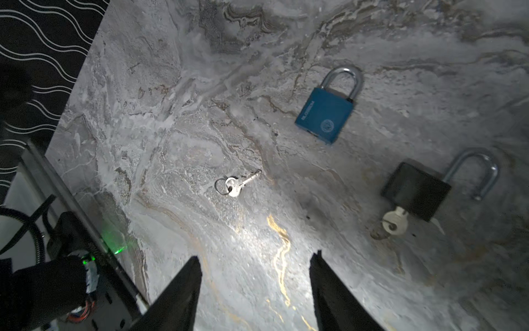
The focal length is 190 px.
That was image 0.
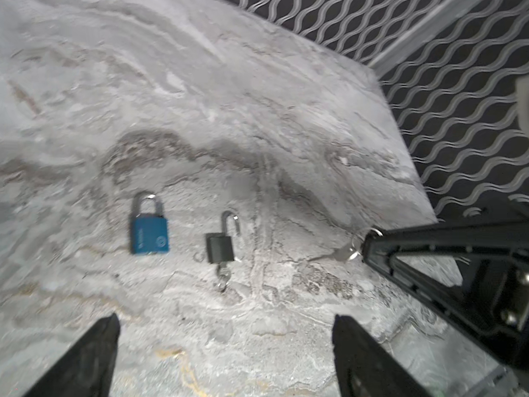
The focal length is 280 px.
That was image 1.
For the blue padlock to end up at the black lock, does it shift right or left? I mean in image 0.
right
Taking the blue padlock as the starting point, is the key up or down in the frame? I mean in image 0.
down
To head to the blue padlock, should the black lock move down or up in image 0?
up
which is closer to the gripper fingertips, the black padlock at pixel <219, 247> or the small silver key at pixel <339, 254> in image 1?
the black padlock
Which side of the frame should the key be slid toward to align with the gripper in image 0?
left
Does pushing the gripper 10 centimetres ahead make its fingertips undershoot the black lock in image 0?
no
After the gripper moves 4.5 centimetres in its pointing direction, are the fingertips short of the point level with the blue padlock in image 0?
yes
